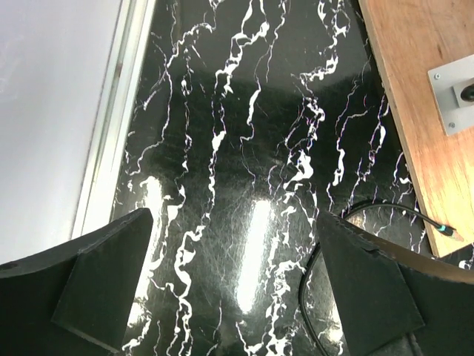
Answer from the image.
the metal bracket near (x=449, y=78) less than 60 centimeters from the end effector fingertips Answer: Yes
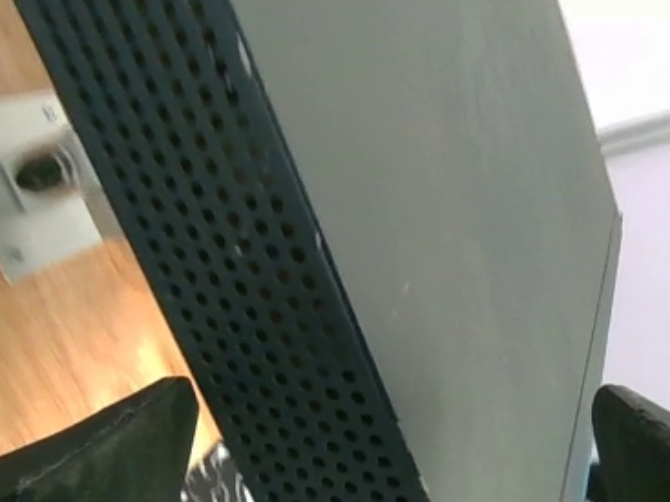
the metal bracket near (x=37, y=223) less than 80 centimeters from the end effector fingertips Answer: Yes
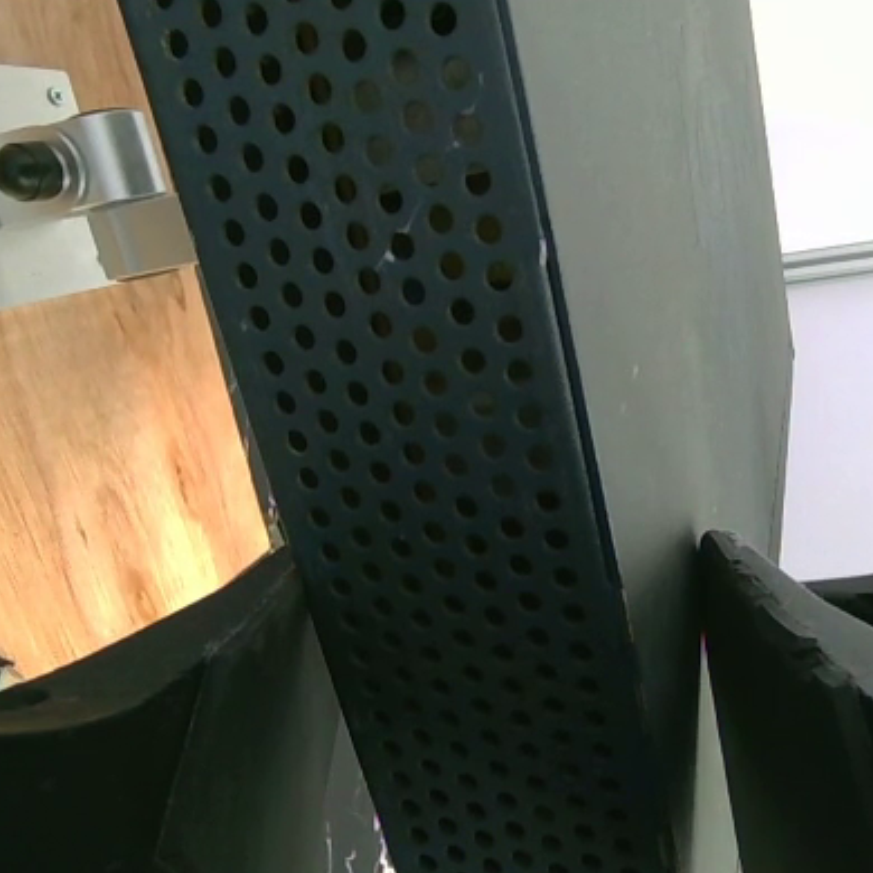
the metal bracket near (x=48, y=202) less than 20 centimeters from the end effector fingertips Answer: No
